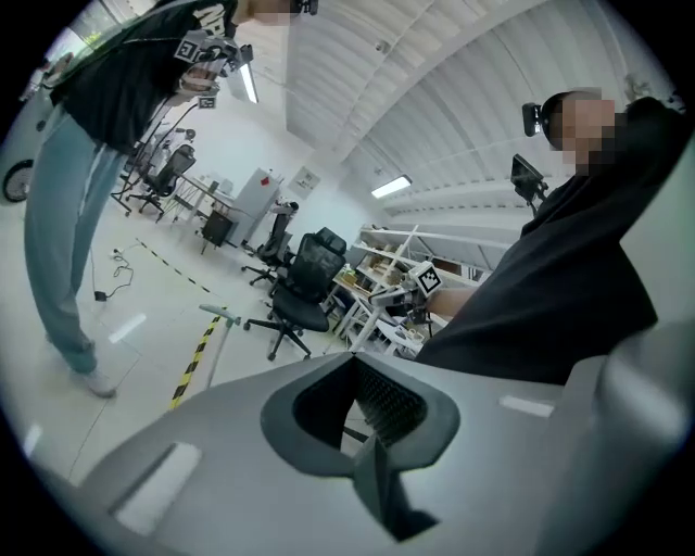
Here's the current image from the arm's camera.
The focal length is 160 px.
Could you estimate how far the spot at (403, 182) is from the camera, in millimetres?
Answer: I'd say 2361 mm.
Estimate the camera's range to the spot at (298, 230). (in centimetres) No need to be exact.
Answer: Roughly 342 cm from the viewpoint.
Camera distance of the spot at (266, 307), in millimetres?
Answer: Somewhere near 1778 mm.
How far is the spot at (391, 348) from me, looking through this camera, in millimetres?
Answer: Maybe 1014 mm.
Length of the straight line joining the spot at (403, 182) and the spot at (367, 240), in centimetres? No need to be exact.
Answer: Just about 174 cm.
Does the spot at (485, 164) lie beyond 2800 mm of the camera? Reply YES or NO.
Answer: NO.
